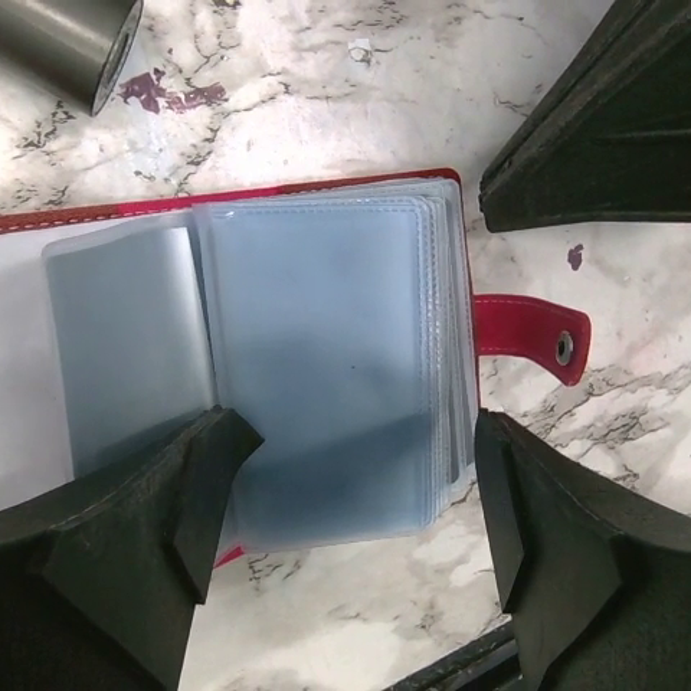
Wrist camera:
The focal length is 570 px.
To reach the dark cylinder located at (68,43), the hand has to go left.
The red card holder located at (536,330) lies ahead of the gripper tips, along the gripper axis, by 3.4 centimetres.
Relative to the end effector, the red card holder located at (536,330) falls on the right.
